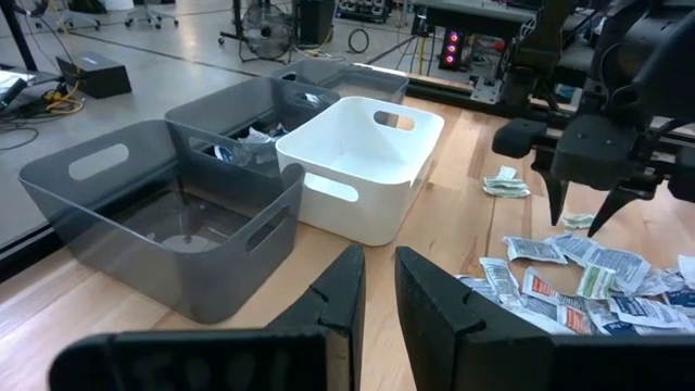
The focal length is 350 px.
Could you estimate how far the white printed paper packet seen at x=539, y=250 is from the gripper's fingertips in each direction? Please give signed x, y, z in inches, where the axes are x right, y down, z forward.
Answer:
(7.6, 1.4, 10.4)
